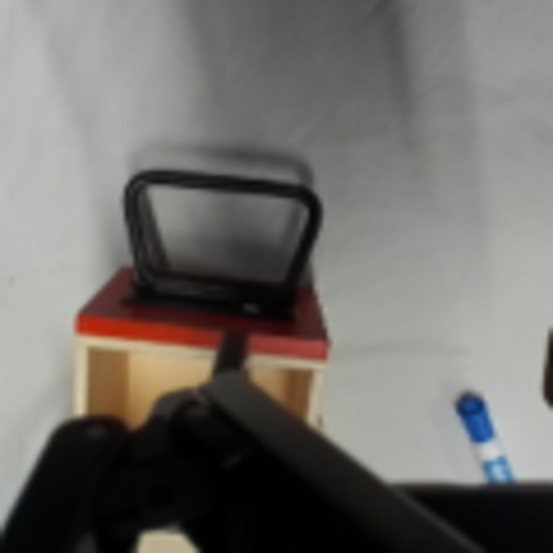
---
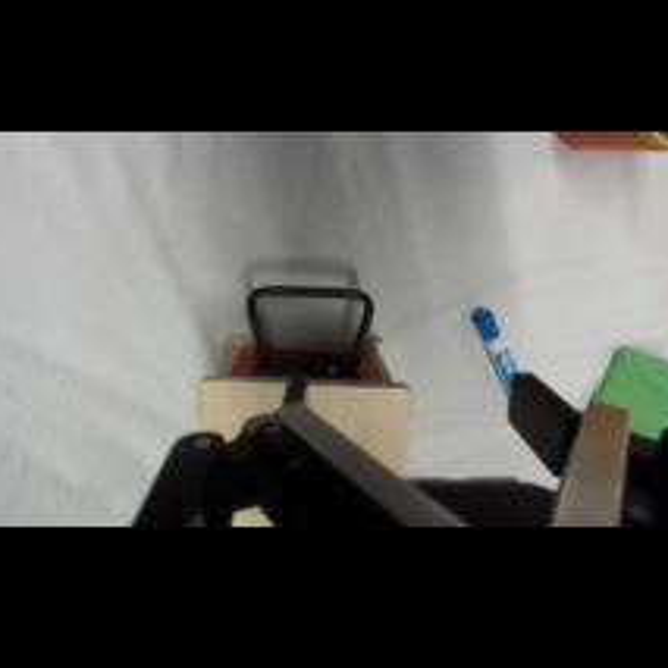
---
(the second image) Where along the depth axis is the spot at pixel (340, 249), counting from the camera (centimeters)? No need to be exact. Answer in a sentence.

That's 35 centimetres.

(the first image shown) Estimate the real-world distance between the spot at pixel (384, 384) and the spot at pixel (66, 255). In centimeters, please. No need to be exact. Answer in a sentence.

It comes to 22 centimetres.

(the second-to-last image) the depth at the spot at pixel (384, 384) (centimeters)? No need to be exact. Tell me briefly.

37 centimetres.

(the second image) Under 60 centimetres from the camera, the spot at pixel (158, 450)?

Yes.

